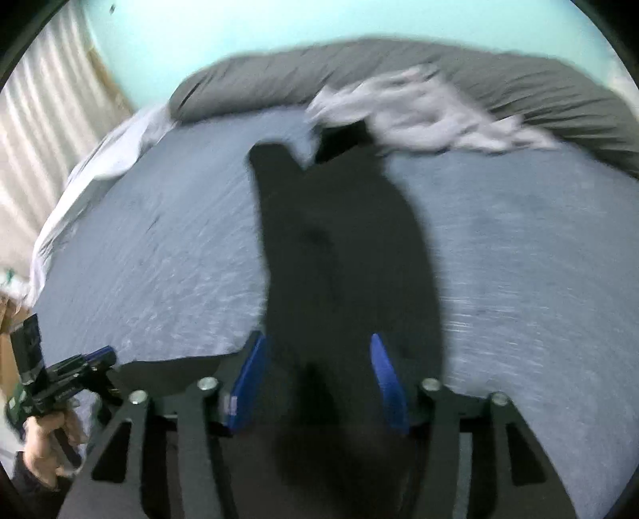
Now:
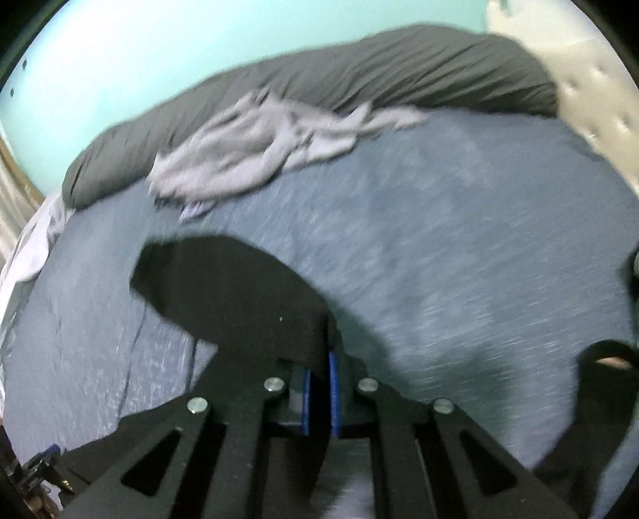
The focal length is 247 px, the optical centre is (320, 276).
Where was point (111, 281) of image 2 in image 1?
[249, 189]
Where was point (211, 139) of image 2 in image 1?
[393, 95]
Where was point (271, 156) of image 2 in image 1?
[445, 130]
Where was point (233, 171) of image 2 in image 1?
[409, 130]
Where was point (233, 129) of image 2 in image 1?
[410, 93]
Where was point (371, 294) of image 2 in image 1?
[538, 268]
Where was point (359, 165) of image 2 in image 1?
[516, 167]
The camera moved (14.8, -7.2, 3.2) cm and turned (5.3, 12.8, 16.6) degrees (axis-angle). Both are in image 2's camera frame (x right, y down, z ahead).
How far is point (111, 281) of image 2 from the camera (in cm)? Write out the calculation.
Same point in image 1: (249, 189)
Lens distortion: too large to triangulate
Estimated depth ≈ 33.6 cm
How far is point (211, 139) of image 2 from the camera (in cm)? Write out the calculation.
Same point in image 1: (393, 95)
Lens distortion: too large to triangulate
Estimated depth ≈ 35.9 cm
